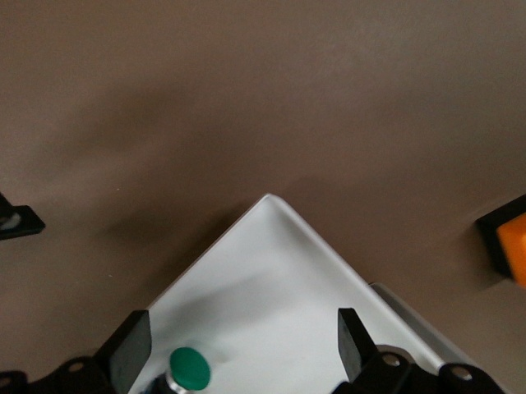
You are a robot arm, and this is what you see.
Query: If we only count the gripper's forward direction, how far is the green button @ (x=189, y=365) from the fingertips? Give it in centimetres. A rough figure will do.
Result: The remaining forward travel before the fingers are even with the green button @ (x=189, y=365) is 11 cm.
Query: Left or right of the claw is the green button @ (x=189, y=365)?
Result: With the gripper as reference, the green button @ (x=189, y=365) sits to the left.
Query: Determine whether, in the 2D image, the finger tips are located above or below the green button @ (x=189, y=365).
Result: The finger tips appear above the green button @ (x=189, y=365) in the 2D image.
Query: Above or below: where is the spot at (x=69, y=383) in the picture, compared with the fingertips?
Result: The spot at (x=69, y=383) appears below the fingertips in the picture.
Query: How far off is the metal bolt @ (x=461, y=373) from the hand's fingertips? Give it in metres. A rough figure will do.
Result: The gap from the gripper tips to the metal bolt @ (x=461, y=373) is around 0.10 m.
